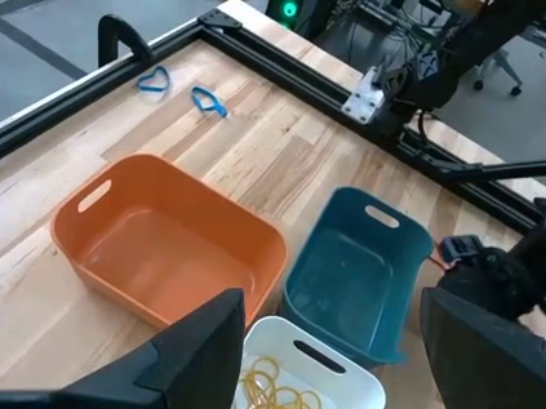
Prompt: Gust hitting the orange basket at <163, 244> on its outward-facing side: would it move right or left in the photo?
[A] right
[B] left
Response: A

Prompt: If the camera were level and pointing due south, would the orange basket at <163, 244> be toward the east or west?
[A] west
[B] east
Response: B

